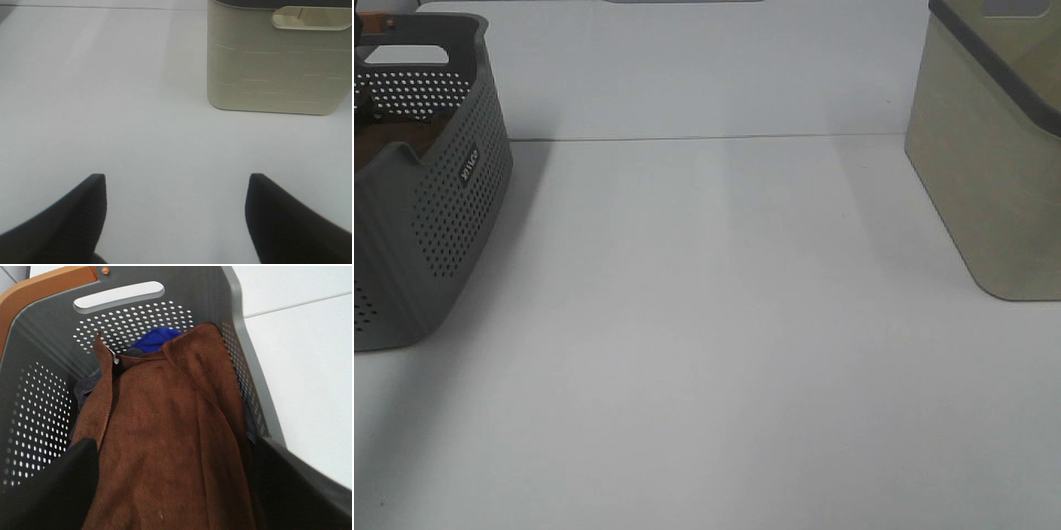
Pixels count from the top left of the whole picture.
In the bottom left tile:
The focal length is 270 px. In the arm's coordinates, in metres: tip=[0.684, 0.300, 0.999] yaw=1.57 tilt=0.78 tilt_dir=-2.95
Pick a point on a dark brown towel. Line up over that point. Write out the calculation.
Dark brown towel: pixel (165, 448)
Going straight down, the gripper lands at: (199, 481)
Error right in the image ≈ -0.035 m
Error up in the image ≈ 0.032 m
Image right, in the arm's axes = (cos(yaw), sin(yaw)) = (cos(1.57), sin(1.57)) = (0.001, 1.000)
Image up, in the arm's axes = (-sin(yaw), cos(yaw)) = (-1.000, 0.001)
Move = error right × image right + error up × image up = -0.035 × (0.001, 1.000) + 0.032 × (-1.000, 0.001) = (-0.032, -0.035) m
New position = tip + move = (0.684, 0.300) + (-0.032, -0.035) = (0.652, 0.265) m
Distance to move = √((-0.032)² + (-0.035)²) = 0.047 m
Lined up to begin with (within 0.02 m)? 0.047 ≥ 0.02, so no
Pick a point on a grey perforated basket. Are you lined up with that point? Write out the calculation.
Grey perforated basket: pixel (44, 409)
Going straight down, the gripper lands at: (199, 481)
Error right in the image ≈ -0.200 m
Error up in the image ≈ 0.091 m
Image right, in the arm's axes = (cos(yaw), sin(yaw)) = (cos(1.57), sin(1.57)) = (0.001, 1.000)
Image up, in the arm's axes = (-sin(yaw), cos(yaw)) = (-1.000, 0.001)
Move = error right × image right + error up × image up = -0.200 × (0.001, 1.000) + 0.091 × (-1.000, 0.001) = (-0.091, -0.200) m
New position = tip + move = (0.684, 0.300) + (-0.091, -0.200) = (0.593, 0.100) m
Distance to move = √((-0.091)² + (-0.200)²) = 0.220 m
Lined up (within 0.02 m)? 0.220 ≥ 0.02, so no
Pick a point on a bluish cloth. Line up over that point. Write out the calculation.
Bluish cloth: pixel (154, 340)
Going straight down, the gripper lands at: (199, 481)
Error right in the image ≈ -0.069 m
Error up in the image ≈ 0.206 m
Image right, in the arm's axes = (cos(yaw), sin(yaw)) = (cos(1.57), sin(1.57)) = (0.001, 1.000)
Image up, in the arm's axes = (-sin(yaw), cos(yaw)) = (-1.000, 0.001)
Move = error right × image right + error up × image up = -0.069 × (0.001, 1.000) + 0.206 × (-1.000, 0.001) = (-0.206, -0.069) m
New position = tip + move = (0.684, 0.300) + (-0.206, -0.069) = (0.478, 0.231) m
Distance to move = √((-0.206)² + (-0.069)²) = 0.217 m
Lined up to begin with (within 0.02 m)? 0.217 ≥ 0.02, so no
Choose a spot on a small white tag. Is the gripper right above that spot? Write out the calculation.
Small white tag: pixel (116, 359)
Going straight down, the gripper lands at: (199, 481)
Error right in the image ≈ -0.109 m
Error up in the image ≈ 0.157 m
Image right, in the arm's axes = (cos(yaw), sin(yaw)) = (cos(1.57), sin(1.57)) = (0.001, 1.000)
Image up, in the arm's axes = (-sin(yaw), cos(yaw)) = (-1.000, 0.001)
Move = error right × image right + error up × image up = -0.109 × (0.001, 1.000) + 0.157 × (-1.000, 0.001) = (-0.157, -0.109) m
New position = tip + move = (0.684, 0.300) + (-0.157, -0.109) = (0.527, 0.191) m
Distance to move = √((-0.157)² + (-0.109)²) = 0.191 m
Lined up (within 0.02 m)? 0.191 ≥ 0.02, so no
